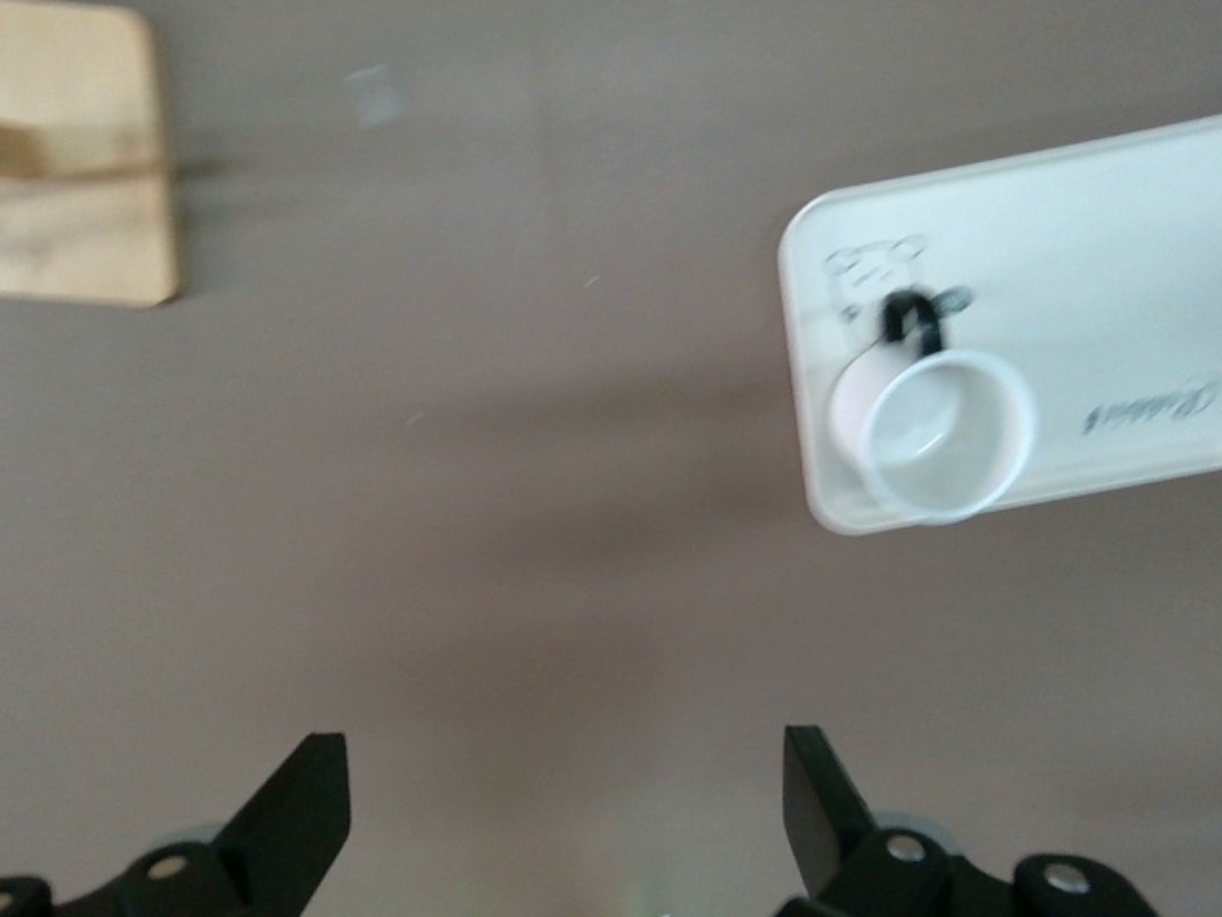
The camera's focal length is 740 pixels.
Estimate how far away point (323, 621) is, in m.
0.524
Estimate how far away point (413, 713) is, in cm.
54.7
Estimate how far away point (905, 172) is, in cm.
44.2
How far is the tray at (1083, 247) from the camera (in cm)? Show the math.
Actual size ~ 22.4 cm
Edges: (988, 164), (1049, 498)
Size in the image = sqrt((1049 - 988)**2 + (498 - 164)**2) = 340 px
Distance = focal length * actual size / size in the image = 740 * 22.4 / 340 = 48.8 cm
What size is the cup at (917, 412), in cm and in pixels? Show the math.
Actual size ~ 11.8 cm
Edges: (853, 361), (1010, 486)
Size in the image = sqrt((1010 - 853)**2 + (486 - 361)**2) = 201 px
